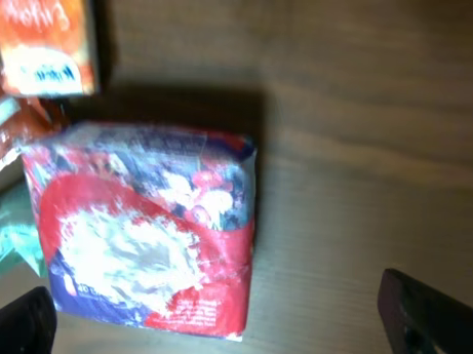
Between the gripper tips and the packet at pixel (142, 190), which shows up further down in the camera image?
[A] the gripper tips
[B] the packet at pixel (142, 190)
[A]
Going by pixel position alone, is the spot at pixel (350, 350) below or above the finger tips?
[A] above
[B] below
[B]
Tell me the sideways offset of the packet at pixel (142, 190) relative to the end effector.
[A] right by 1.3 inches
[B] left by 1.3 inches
[B]
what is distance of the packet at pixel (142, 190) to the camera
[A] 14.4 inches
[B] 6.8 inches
[B]
